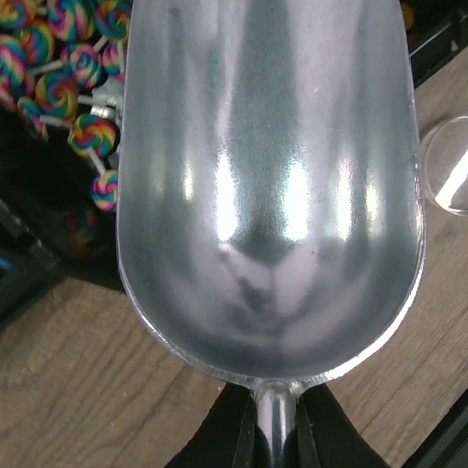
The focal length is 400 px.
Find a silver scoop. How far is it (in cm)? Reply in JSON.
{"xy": [270, 215], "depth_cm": 9.0}
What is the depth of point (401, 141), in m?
0.08
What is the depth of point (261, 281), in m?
0.09
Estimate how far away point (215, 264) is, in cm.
8.7
